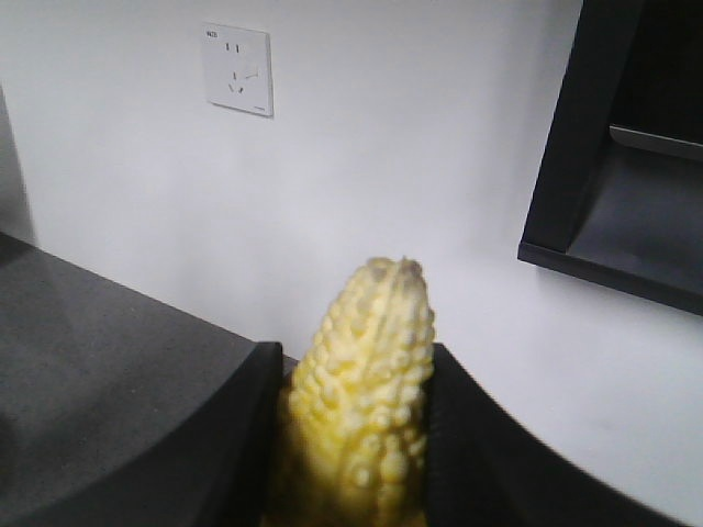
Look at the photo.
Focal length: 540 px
the spot at pixel (x=659, y=305) depth from viewpoint: 0.50 meters.
deeper of the spot at pixel (x=393, y=394) and the spot at pixel (x=64, y=227): The spot at pixel (x=64, y=227).
spatial distance the spot at pixel (x=659, y=305) to the spot at pixel (x=64, y=227): 0.88 meters.
